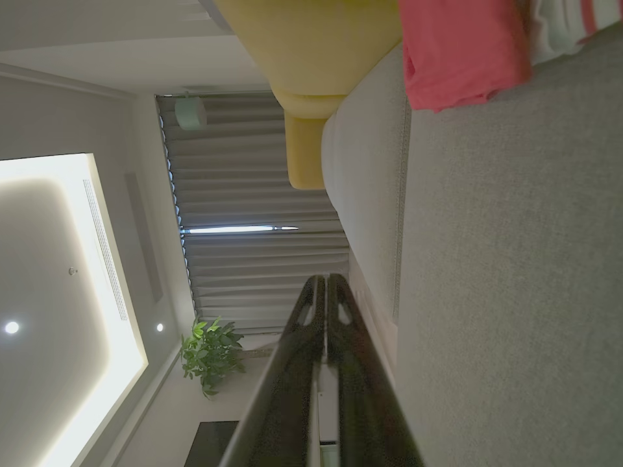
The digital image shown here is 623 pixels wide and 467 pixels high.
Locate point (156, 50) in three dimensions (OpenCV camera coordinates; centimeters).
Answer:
(-85.4, -100.7, 184.6)

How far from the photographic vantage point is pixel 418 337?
31.5 centimetres

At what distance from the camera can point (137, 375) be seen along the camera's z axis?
325.6 centimetres

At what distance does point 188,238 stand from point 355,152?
11.497 ft

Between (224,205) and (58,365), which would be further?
(224,205)

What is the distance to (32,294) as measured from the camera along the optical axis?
2.32 metres

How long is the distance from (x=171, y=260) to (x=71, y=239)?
4.310 ft

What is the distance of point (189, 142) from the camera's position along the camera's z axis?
363.4 cm

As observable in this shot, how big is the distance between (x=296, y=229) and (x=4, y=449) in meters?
3.06

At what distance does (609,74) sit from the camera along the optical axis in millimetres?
117

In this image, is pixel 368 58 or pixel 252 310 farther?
pixel 252 310

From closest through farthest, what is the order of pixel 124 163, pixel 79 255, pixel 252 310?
pixel 79 255, pixel 124 163, pixel 252 310

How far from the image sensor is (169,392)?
3428mm

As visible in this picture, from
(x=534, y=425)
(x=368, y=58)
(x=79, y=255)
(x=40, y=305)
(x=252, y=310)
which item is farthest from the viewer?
(x=252, y=310)

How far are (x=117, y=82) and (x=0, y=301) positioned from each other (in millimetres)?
1874

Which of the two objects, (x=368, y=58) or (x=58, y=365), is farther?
(x=58, y=365)

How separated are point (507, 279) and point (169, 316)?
14.807 feet

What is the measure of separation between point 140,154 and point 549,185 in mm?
4085

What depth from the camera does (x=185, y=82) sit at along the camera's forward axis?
2.86m

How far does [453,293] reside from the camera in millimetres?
236

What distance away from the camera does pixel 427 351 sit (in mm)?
287

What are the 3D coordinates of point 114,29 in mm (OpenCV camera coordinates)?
(-952, -987, 1612)

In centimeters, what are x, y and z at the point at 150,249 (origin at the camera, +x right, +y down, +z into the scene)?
(-187.4, 18.9, 377.9)
